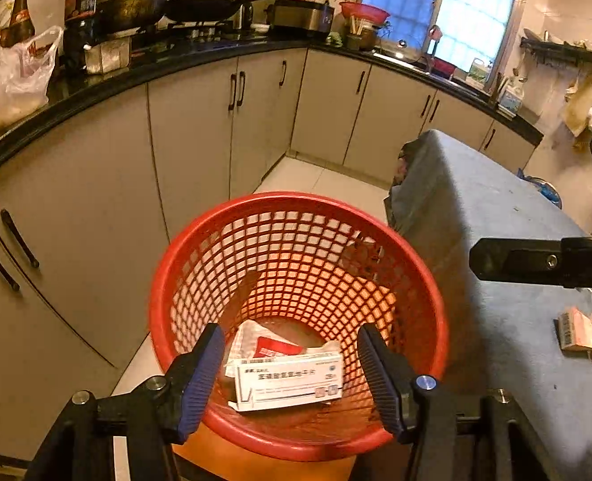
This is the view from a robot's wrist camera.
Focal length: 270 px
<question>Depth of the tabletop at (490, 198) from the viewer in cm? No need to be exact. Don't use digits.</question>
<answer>thirty-six centimetres</answer>
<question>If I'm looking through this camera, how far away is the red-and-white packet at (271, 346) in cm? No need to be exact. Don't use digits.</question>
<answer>twenty-nine centimetres</answer>
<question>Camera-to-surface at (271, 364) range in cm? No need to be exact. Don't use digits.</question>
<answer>twenty-five centimetres</answer>
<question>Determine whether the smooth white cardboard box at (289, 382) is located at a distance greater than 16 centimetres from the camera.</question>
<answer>yes</answer>
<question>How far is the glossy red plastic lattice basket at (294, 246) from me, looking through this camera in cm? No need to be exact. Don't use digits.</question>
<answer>twenty-seven centimetres</answer>
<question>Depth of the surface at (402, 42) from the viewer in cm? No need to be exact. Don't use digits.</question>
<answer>one hundred forty-four centimetres</answer>
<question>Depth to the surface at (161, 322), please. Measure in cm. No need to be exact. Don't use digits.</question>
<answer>fourteen centimetres</answer>
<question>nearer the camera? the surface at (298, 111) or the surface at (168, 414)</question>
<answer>the surface at (168, 414)</answer>
